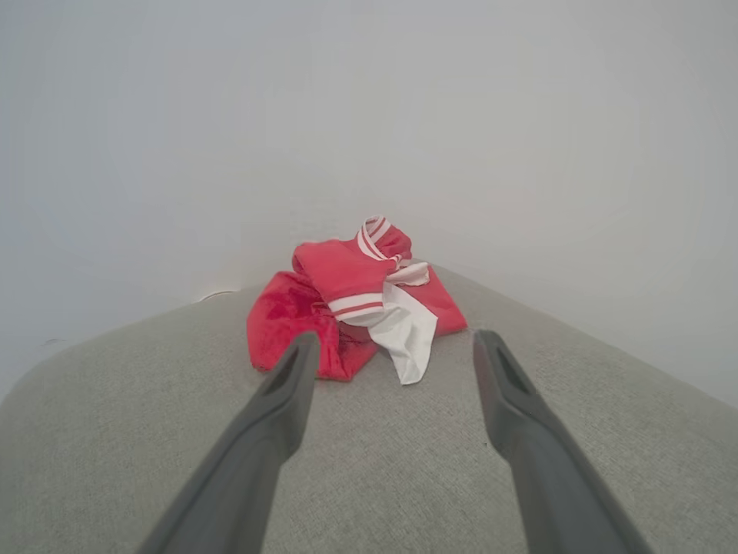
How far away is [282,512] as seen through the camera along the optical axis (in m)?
0.23

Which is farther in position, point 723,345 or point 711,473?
point 723,345

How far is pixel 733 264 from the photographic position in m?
0.36

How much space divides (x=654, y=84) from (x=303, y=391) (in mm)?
482

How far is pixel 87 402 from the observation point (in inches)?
13.29

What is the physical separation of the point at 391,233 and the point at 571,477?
17.53 inches

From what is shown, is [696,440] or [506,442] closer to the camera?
[506,442]

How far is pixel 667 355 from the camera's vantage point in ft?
1.44

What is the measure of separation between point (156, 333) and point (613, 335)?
0.56 metres

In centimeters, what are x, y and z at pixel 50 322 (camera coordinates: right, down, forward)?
(-69.9, 10.1, 84.4)

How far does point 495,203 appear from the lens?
57.3 centimetres

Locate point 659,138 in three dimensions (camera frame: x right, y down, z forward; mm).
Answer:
(312, -149, 385)

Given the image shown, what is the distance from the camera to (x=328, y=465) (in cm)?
25.3

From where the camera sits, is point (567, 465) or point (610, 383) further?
point (610, 383)

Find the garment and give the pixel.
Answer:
(342,285)

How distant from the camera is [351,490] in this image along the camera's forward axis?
0.24 meters

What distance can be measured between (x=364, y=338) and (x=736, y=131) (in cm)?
40.6

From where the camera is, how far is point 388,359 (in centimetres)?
34.9
